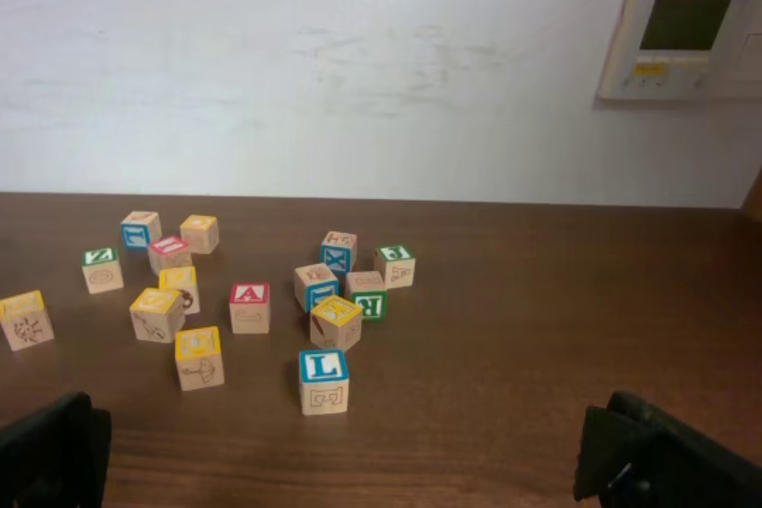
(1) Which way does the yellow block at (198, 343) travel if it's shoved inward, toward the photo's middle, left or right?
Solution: right
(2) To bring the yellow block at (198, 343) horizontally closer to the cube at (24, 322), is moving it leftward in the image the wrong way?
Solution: no
